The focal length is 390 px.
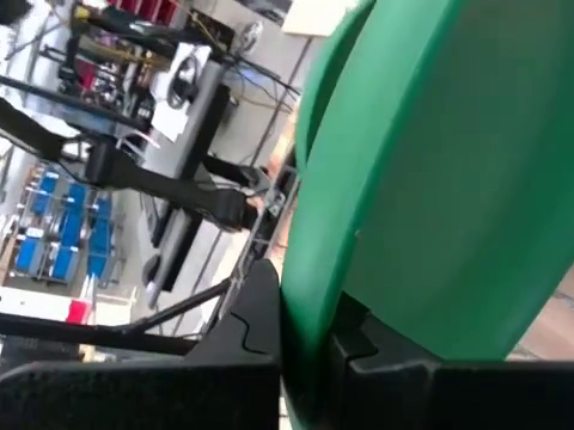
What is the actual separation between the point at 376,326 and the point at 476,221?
0.137 metres

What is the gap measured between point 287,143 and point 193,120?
309mm

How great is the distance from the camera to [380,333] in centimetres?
6.8

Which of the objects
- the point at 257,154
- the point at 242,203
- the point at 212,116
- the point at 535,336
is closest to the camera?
the point at 535,336

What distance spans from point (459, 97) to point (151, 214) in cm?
134.6

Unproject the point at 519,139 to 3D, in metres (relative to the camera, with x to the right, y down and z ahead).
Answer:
(0.100, -0.033, 0.176)

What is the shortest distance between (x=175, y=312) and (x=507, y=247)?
0.774 metres

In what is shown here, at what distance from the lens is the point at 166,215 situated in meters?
1.261

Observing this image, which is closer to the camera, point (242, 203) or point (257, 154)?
point (242, 203)

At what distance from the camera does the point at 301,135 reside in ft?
1.286

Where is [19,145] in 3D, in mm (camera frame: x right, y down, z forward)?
(-380, -100, 516)

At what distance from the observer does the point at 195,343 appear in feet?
3.073

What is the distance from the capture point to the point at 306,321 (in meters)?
0.076

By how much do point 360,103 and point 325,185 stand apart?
0.65 inches

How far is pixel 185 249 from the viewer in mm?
1180

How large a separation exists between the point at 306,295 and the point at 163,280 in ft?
3.905

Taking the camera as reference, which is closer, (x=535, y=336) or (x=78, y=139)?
(x=535, y=336)

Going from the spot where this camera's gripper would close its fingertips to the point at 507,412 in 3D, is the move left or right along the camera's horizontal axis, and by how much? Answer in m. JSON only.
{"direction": "right", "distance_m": 0.020}

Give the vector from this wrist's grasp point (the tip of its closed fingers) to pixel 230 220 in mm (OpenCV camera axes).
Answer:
(-121, -8, 695)

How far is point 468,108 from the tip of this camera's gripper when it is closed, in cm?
9.4

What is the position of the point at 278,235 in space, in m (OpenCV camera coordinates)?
(-0.022, 0.046, 0.848)

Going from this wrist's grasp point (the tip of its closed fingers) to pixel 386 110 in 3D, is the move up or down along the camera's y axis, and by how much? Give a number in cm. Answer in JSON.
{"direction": "up", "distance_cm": 3.7}

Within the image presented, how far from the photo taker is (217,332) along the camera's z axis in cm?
6.6

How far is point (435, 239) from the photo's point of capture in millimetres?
170

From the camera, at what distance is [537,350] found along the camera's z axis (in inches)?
15.37

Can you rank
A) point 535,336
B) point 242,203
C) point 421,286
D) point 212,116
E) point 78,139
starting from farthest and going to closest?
point 212,116 → point 242,203 → point 78,139 → point 535,336 → point 421,286

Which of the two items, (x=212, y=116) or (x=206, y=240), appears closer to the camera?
(x=212, y=116)
